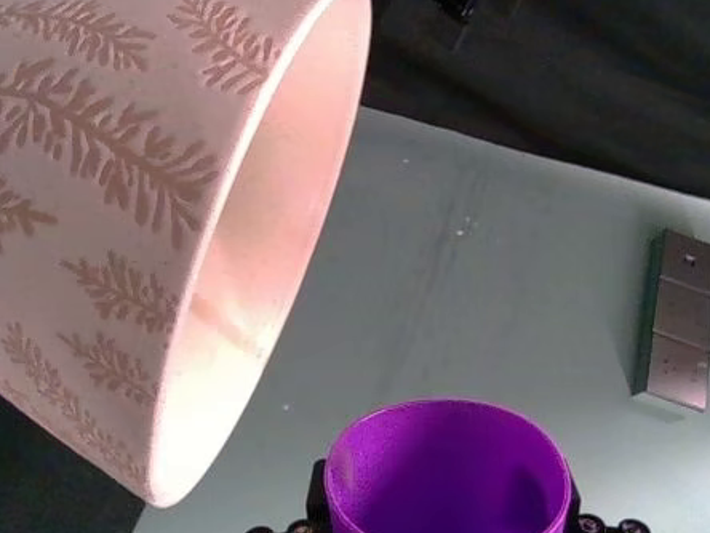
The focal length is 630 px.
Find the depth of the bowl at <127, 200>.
0.101 metres

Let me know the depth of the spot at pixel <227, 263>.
0.215 metres

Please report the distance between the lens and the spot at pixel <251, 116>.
0.099 metres

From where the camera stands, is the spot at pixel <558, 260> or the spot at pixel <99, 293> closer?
the spot at pixel <99, 293>

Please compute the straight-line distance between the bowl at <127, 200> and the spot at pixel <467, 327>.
0.769 metres

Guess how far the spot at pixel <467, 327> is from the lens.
0.841 metres

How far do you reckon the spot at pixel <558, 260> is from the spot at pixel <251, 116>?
0.858 metres

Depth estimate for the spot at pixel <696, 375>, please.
0.814 metres

